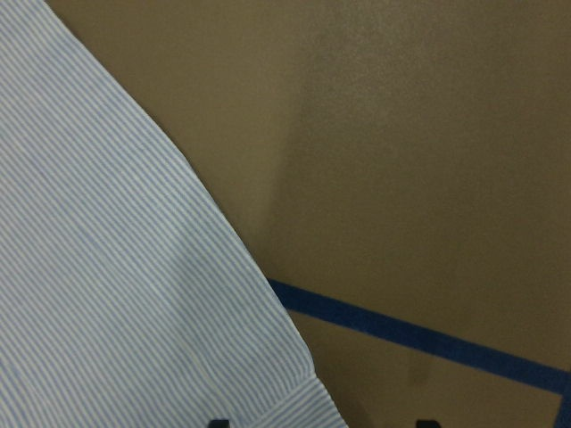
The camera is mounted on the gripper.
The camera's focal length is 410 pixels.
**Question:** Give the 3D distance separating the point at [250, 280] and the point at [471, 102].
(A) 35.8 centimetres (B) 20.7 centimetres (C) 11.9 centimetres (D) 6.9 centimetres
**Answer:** C

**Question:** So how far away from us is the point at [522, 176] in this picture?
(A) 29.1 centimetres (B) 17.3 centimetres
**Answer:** B

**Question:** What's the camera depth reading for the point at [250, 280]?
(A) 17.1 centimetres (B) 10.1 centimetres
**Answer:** A

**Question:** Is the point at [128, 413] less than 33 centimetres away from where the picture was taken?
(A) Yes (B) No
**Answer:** A

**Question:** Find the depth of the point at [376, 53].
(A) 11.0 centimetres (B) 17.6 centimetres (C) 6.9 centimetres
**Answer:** B

